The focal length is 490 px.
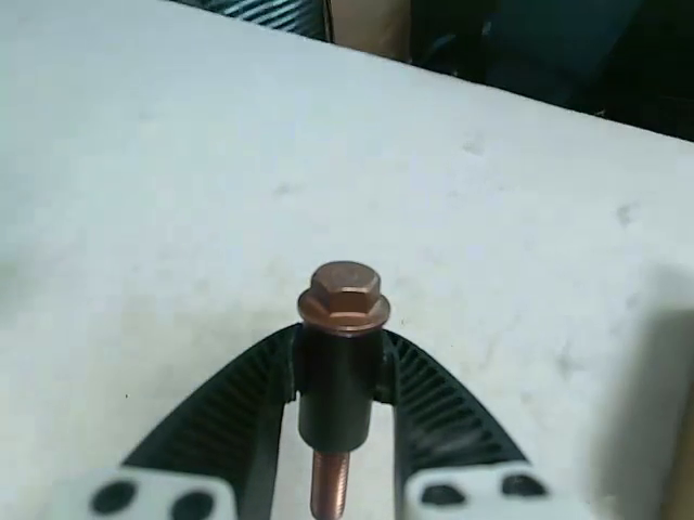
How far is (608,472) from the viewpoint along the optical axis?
0.197m

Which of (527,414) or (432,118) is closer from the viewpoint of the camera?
(527,414)

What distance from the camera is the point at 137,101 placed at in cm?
39.1

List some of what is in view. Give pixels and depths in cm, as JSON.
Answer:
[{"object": "copper bolt", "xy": [345, 296], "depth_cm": 11.7}, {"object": "black sleeve", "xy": [336, 395], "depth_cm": 12.4}]

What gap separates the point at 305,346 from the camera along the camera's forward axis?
0.124m

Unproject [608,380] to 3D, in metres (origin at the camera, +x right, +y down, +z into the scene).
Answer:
(0.122, 0.058, 0.226)

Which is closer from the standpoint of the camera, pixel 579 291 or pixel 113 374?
pixel 113 374

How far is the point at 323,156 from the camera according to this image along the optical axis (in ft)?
1.130

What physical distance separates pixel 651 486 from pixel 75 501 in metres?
0.209

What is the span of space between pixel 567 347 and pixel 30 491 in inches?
9.30

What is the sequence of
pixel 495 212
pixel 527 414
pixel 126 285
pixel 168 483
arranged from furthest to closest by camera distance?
pixel 495 212 > pixel 126 285 > pixel 527 414 > pixel 168 483

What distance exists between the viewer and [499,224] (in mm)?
298

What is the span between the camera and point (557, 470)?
19.7 centimetres

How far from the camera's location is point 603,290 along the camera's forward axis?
0.264 meters

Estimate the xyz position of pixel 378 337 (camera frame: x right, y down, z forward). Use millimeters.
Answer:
(9, 21, 123)

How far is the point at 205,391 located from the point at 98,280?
0.187m

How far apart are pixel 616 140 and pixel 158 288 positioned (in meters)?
0.335

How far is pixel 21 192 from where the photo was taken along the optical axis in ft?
1.015
